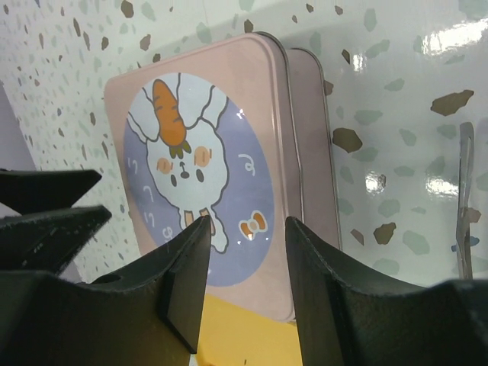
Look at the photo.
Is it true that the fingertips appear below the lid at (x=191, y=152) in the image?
yes
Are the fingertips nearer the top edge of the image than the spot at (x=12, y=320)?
yes
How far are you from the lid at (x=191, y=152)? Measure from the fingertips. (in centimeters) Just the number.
8.3
